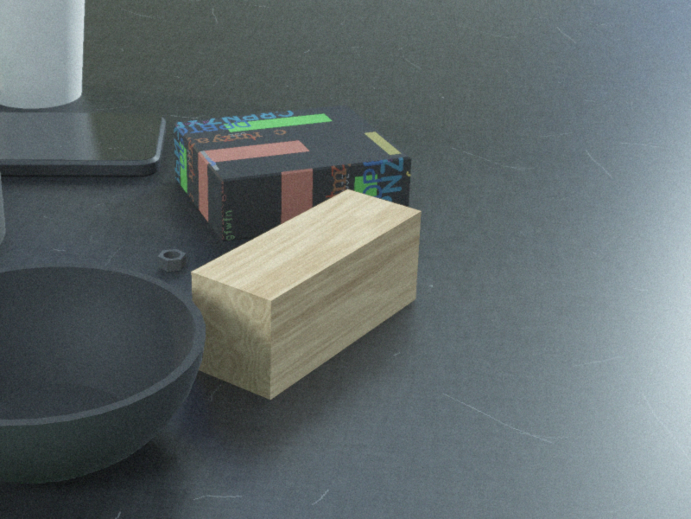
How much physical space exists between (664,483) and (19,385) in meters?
0.20

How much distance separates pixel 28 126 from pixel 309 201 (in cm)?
16.8

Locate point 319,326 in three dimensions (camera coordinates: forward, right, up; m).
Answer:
(0.424, -0.009, -0.023)

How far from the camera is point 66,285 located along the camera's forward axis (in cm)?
41.4

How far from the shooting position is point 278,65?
2.434ft

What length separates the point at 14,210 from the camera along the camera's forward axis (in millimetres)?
541

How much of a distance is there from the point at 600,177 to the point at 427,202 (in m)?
0.09

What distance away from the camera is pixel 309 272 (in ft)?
1.36

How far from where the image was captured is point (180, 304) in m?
0.39

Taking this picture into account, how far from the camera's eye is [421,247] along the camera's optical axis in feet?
1.71

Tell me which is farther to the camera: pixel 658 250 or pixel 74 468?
pixel 658 250

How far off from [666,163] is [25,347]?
0.34 m

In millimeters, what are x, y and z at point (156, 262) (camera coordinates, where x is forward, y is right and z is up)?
(500, -75, -1)

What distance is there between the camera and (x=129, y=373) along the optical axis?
1.329ft

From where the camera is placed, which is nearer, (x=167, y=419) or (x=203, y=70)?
(x=167, y=419)

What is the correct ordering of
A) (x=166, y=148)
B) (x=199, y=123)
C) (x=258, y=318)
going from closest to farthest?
(x=258, y=318)
(x=199, y=123)
(x=166, y=148)

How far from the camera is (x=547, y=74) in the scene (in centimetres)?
74.2
